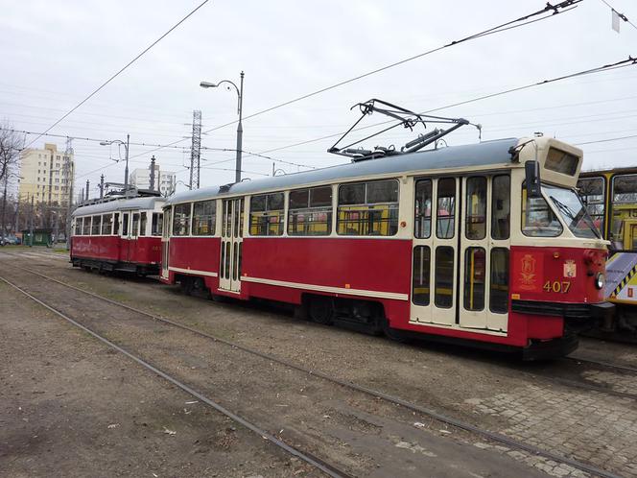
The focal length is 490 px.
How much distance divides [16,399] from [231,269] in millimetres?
7162

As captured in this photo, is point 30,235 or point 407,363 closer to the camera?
point 407,363

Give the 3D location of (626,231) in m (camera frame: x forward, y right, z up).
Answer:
(9.20, 5.80, 0.14)

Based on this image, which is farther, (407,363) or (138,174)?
(138,174)

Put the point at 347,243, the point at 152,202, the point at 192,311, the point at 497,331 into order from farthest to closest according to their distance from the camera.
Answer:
the point at 152,202
the point at 192,311
the point at 347,243
the point at 497,331

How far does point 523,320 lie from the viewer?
258 inches

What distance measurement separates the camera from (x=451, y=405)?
526cm

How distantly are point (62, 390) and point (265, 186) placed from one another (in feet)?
21.5

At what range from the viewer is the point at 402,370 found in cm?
658

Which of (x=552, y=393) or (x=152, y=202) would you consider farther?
(x=152, y=202)

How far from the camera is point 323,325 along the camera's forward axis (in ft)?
32.8

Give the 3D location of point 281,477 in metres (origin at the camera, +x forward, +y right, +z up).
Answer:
(3.59, -0.27, -1.75)

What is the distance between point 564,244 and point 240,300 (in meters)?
9.28

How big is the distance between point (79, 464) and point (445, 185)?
5.90 metres

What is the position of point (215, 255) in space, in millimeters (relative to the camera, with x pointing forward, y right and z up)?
(12844, -2709, -441)

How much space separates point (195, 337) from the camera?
27.9 feet

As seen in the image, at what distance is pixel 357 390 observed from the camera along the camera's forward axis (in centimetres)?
567

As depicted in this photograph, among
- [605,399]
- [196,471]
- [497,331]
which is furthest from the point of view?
[497,331]

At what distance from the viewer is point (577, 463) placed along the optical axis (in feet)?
12.8

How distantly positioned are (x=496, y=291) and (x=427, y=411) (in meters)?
2.53

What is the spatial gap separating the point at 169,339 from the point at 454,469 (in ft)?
18.9

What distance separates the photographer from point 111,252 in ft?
68.9

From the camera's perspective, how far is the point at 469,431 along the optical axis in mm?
4539
